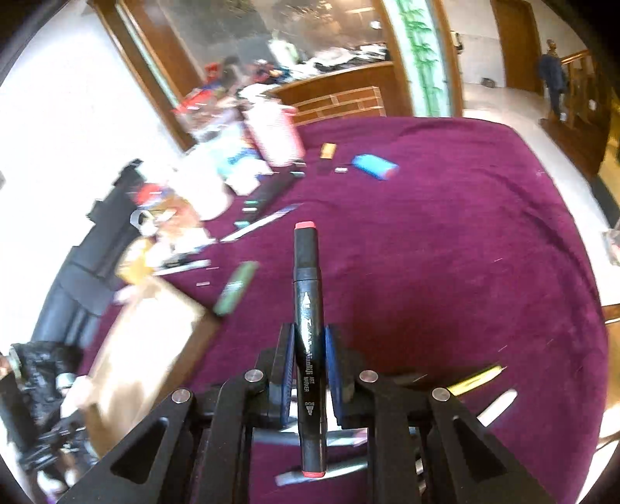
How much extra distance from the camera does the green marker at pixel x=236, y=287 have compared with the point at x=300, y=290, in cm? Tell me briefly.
About 18 cm.
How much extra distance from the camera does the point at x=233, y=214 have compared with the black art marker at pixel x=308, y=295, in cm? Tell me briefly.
About 31 cm.
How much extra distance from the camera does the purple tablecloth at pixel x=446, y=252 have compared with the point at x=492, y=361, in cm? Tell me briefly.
About 8 cm.
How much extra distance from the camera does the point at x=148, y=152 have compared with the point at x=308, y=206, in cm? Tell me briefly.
About 99 cm.
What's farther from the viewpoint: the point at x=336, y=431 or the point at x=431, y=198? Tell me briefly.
The point at x=431, y=198, by depth.
